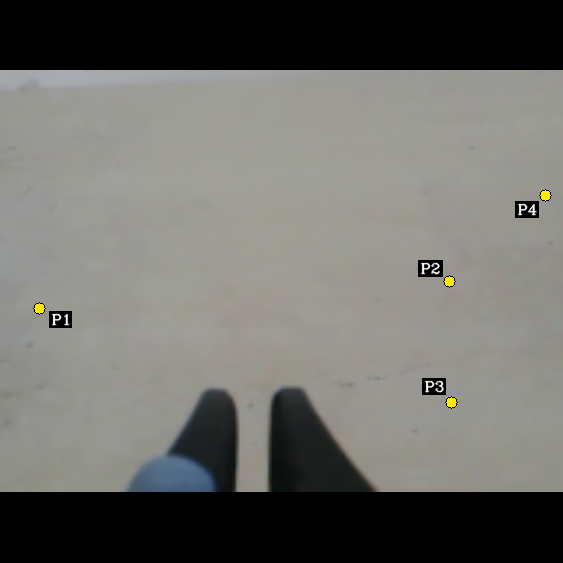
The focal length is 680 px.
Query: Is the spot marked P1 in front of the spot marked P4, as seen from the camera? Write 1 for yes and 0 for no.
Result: 1
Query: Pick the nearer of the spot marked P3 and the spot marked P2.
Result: The spot marked P3.
